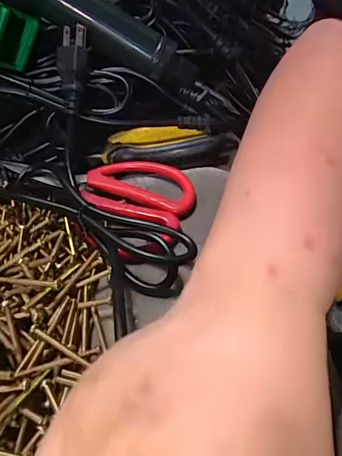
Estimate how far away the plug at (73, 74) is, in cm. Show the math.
Opposite edges: (76, 23), (76, 115)
Actual span ≈ 7.2 cm
Span in the image = 115 - 23 = 92 px
Focal length ≈ 390 px
Depth = focal length · actual span / span in the image = 390 · 7.2 / 92 = 30.5 cm
